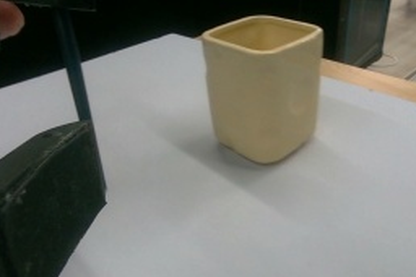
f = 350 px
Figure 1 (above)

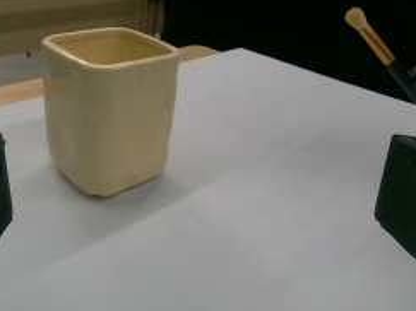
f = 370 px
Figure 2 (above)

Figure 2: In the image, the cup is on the left.
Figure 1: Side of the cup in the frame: right.
